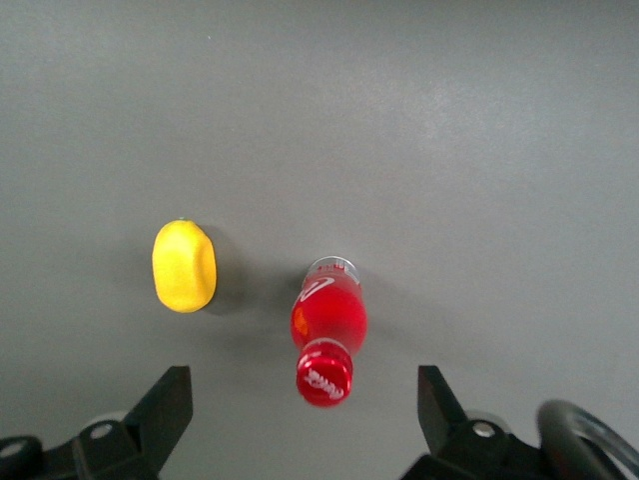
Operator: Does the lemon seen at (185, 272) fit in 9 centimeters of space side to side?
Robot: yes
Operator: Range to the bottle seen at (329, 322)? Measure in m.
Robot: Depth: 0.211 meters.
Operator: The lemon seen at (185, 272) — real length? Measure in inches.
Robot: Approximately 3.0 inches.
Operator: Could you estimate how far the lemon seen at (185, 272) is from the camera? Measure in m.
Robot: Looks like 0.309 meters.
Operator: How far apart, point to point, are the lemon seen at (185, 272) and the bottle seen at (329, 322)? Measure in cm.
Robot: roughly 15.3 centimeters
